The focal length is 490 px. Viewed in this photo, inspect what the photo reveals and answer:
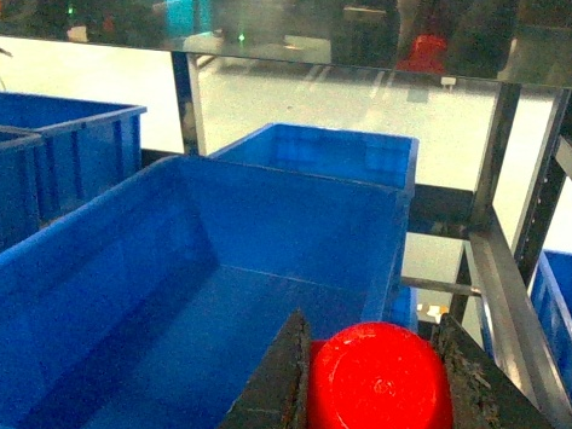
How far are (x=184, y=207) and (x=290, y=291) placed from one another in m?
0.19

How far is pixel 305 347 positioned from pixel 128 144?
1.14m

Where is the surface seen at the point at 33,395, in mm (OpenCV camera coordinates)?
(-238, 172, 477)

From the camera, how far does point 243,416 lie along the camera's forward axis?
70 mm

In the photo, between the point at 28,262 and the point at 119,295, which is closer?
the point at 28,262

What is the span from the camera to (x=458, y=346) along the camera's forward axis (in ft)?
0.25

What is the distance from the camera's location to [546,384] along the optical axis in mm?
510

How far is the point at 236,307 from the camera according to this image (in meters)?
0.64

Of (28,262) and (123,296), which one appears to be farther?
(123,296)

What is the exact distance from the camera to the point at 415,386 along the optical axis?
0.262 ft

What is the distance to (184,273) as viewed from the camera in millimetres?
705

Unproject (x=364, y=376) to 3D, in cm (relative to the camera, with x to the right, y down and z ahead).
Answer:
(1.3, 2.7, 8.1)

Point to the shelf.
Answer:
(296, 17)

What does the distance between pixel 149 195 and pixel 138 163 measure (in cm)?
60.6

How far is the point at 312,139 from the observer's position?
1060 millimetres

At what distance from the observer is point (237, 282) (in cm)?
69.2

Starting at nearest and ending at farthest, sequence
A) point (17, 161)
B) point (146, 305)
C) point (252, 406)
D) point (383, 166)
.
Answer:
point (252, 406)
point (146, 305)
point (17, 161)
point (383, 166)

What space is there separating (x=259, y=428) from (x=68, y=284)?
0.48 metres

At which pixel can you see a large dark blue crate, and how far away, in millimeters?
[115,328], 595 millimeters

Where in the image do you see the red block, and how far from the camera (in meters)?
(379, 400), 0.080 meters
